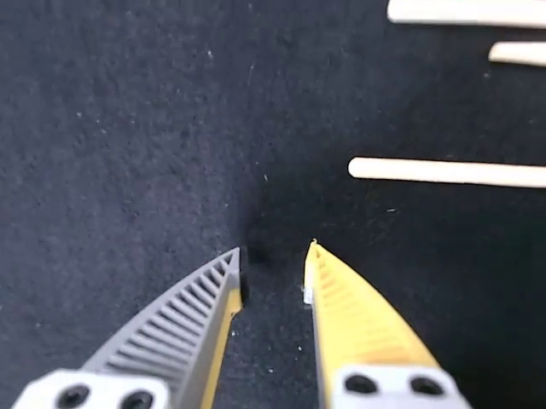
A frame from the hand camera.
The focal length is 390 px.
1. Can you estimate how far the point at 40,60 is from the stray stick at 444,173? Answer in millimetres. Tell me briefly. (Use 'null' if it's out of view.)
~125 millimetres
